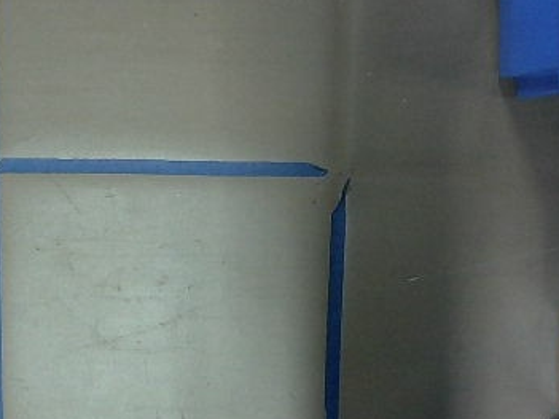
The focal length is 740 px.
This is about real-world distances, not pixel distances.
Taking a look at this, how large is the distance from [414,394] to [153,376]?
18.3 centimetres

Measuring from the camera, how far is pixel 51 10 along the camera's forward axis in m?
0.49

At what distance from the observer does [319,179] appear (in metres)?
0.50

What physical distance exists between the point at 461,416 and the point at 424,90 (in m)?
0.23

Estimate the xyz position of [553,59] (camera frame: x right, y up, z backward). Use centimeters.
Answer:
(14.7, 8.1, -41.1)

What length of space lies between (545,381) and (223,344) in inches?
8.79

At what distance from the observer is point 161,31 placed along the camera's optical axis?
492 mm

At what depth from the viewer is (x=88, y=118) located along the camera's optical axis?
1.629 ft

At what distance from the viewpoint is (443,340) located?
516mm

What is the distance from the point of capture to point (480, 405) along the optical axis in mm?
521

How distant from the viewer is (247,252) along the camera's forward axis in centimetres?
50.7

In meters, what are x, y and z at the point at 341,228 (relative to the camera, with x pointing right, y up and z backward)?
(0.042, -0.013, -0.507)

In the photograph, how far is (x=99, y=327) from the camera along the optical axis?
0.51 meters

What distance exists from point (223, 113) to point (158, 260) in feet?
0.36

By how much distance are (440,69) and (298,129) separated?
0.10 m

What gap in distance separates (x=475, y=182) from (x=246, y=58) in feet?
0.57

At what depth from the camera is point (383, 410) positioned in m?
0.52

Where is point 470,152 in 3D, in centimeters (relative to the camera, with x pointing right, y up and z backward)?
(12.7, 3.8, -50.4)
